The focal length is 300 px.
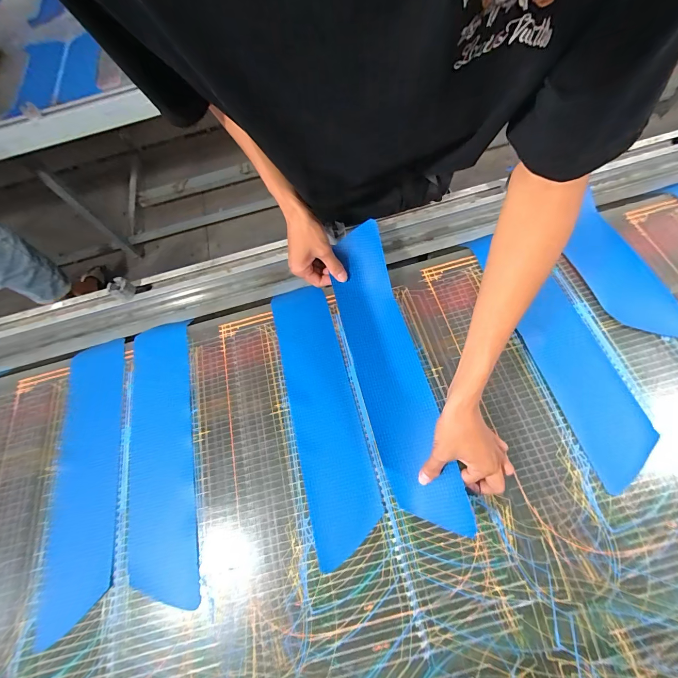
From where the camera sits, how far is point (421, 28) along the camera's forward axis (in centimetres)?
21.3

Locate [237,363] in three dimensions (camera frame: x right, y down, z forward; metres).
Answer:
(-0.184, 0.044, 0.550)

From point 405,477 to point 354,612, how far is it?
0.176 meters

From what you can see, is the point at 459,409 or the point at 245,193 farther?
the point at 245,193

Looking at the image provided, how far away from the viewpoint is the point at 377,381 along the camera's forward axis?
0.486 m

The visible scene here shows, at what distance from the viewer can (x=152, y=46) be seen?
24.4 cm

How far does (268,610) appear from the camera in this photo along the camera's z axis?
39.9 centimetres

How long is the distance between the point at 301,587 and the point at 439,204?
0.696 metres

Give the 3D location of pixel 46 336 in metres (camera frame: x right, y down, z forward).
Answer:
(-0.590, -0.005, 0.611)

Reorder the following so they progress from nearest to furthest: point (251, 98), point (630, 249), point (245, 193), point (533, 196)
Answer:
point (251, 98) < point (533, 196) < point (630, 249) < point (245, 193)

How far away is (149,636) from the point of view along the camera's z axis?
40.1cm

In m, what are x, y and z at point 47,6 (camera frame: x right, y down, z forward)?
(-1.338, -1.527, 1.394)

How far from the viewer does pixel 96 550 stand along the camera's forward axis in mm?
441

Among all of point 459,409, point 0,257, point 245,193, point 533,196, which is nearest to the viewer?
point 533,196

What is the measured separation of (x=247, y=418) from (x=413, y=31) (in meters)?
0.499

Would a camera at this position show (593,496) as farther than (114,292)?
No

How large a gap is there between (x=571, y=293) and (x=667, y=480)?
29.3 centimetres

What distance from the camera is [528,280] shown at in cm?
31.6

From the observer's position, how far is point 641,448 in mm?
420

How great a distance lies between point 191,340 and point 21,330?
364 mm

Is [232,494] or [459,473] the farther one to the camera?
[232,494]

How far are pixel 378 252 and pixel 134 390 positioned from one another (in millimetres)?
511

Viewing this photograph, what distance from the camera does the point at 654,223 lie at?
550mm
